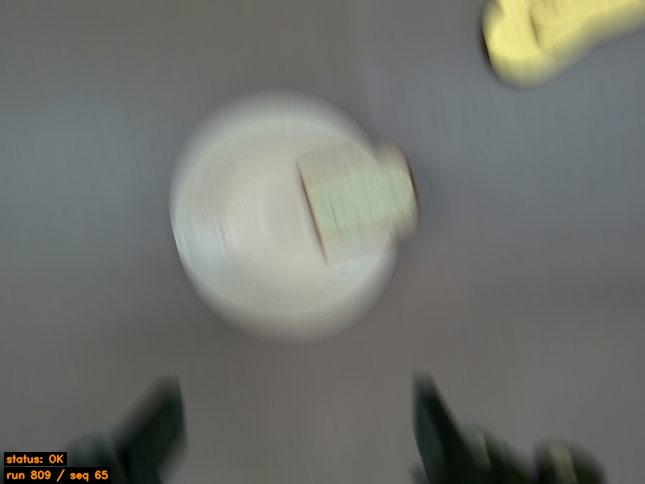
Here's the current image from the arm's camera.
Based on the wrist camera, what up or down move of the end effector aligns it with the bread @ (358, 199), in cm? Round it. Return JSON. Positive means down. {"down_cm": -9}
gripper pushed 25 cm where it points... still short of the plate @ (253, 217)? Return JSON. {"result": true}
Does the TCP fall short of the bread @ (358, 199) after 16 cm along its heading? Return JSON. {"result": true}
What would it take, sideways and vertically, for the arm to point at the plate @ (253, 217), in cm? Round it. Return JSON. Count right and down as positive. {"right_cm": -9, "down_cm": -7}
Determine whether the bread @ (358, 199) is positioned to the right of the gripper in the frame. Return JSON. {"result": true}
